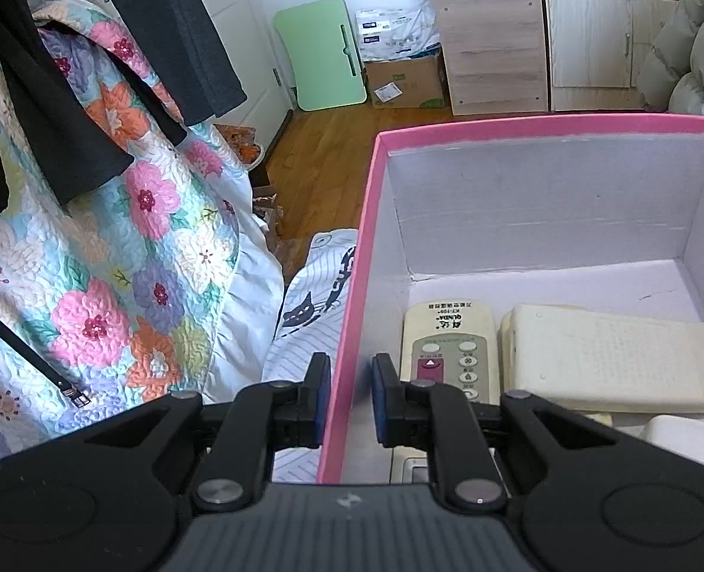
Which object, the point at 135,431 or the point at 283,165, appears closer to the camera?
the point at 135,431

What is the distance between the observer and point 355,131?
195.3 cm

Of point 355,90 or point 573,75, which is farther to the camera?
point 355,90

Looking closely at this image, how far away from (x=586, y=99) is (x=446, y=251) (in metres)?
1.827

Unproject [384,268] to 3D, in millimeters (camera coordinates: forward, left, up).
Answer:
(201, -15, 8)

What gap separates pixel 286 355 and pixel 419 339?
87mm

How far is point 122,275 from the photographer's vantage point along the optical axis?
2.538 feet

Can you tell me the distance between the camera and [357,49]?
1.943m

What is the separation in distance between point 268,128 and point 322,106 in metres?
0.379

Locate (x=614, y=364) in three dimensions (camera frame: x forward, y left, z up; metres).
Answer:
(0.179, -0.124, -0.038)

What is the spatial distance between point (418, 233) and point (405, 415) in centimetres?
17.3

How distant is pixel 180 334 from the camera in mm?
893

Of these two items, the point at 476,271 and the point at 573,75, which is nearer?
the point at 476,271

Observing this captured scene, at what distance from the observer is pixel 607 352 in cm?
18.3

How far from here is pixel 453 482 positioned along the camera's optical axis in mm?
64

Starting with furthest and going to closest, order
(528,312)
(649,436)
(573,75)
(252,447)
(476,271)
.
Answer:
(573,75) > (476,271) > (528,312) > (649,436) > (252,447)

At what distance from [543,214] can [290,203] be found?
4.949ft

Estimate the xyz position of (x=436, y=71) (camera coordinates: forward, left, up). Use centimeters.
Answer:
(178.2, -38.4, 95.7)

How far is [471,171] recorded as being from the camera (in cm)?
22.2

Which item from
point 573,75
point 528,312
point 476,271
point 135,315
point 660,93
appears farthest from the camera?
point 573,75

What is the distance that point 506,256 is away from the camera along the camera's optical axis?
26.3cm

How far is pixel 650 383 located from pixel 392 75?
6.521 ft

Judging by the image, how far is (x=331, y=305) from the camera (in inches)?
11.47
